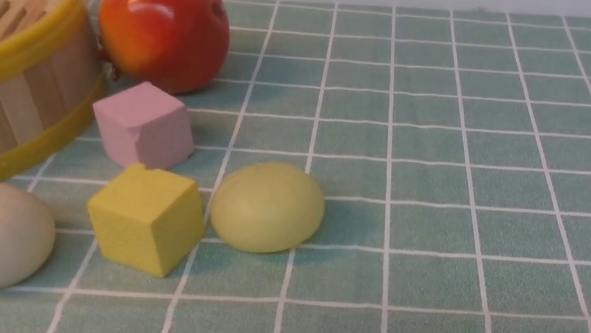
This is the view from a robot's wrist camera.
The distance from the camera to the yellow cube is 0.28 meters.
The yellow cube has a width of 0.05 meters.
